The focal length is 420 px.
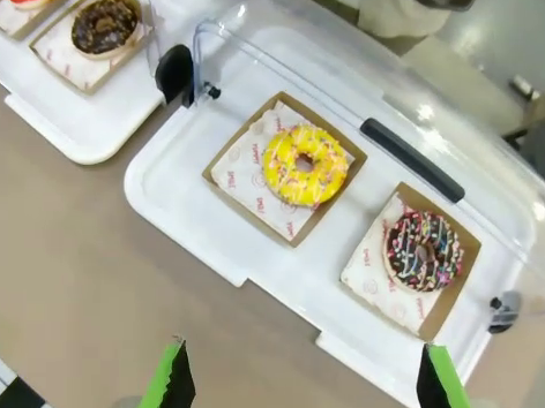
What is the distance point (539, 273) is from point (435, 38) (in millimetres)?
1675

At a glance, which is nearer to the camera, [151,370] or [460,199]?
[460,199]

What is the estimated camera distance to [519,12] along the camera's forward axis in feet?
5.973

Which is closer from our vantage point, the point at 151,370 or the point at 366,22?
the point at 151,370

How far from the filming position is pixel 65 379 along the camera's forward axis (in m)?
0.399

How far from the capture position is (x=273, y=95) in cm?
48.9

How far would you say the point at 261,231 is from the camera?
0.457m

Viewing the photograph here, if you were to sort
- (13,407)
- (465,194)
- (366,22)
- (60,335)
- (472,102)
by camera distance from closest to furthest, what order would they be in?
1. (465,194)
2. (60,335)
3. (13,407)
4. (366,22)
5. (472,102)

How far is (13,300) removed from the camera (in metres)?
0.414

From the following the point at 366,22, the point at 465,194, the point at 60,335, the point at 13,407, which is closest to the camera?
the point at 465,194

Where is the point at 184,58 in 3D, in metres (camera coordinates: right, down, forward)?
(-0.095, -0.157, 0.424)

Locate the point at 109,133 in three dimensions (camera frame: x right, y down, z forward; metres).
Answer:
(-0.191, -0.085, 0.461)

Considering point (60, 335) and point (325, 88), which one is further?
point (60, 335)

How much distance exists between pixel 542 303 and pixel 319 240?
252mm

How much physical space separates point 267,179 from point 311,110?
9.9 cm

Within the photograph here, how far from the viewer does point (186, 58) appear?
1.396 feet

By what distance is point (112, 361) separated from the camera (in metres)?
0.412

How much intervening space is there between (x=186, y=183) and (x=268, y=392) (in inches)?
9.75

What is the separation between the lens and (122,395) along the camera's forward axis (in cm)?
40.3

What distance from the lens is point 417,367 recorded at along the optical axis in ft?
1.432

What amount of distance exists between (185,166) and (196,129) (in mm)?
46

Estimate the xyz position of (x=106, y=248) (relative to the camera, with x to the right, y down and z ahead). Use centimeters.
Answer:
(-18.6, 4.7, 44.3)

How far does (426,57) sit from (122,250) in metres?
1.592
